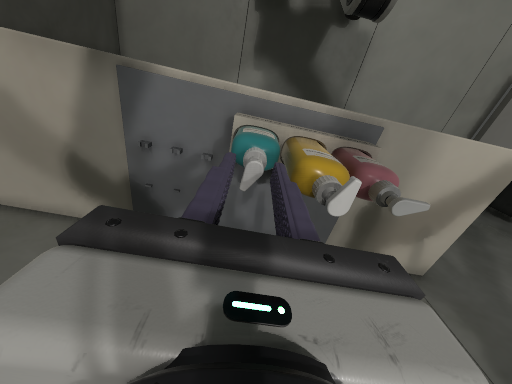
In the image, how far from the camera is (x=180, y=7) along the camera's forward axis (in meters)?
0.864

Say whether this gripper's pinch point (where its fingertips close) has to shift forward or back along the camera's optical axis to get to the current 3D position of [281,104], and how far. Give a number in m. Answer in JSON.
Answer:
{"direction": "forward", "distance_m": 0.107}

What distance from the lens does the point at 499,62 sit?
0.941 metres

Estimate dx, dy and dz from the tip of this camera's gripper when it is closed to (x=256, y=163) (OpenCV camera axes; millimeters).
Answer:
(3, -4, -8)

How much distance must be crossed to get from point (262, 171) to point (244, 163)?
3.2cm

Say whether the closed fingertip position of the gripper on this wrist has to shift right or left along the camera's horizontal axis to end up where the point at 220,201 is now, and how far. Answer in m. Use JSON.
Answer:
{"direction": "left", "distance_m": 0.019}

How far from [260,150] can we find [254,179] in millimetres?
40

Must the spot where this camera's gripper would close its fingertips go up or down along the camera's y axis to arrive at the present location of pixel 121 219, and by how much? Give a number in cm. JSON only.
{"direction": "down", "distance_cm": 3.6}

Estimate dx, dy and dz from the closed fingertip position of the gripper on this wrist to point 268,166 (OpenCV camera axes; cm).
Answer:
(1.9, -0.8, 4.9)

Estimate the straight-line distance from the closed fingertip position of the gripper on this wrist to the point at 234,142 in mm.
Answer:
62

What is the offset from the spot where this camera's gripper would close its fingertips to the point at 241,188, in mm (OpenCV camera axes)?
(-14, 22, 6)

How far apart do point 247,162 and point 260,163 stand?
14 millimetres

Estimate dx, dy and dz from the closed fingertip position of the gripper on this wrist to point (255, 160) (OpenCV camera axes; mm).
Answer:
(2, -7, -7)

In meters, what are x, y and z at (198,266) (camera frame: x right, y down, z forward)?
(-0.018, 0.024, 0.060)

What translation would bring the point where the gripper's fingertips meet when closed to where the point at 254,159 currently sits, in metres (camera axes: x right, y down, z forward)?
(0.001, -0.009, -0.004)

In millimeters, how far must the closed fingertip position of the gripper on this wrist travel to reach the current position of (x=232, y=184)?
185

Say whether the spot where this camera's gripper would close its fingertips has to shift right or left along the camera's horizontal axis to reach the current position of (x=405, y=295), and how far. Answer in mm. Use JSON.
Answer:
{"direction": "right", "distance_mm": 58}

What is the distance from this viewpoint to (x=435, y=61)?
0.943 metres

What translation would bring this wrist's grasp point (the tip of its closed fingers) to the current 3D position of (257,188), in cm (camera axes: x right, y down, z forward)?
(0.6, 1.9, 18.2)

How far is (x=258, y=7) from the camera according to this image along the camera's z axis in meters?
0.860
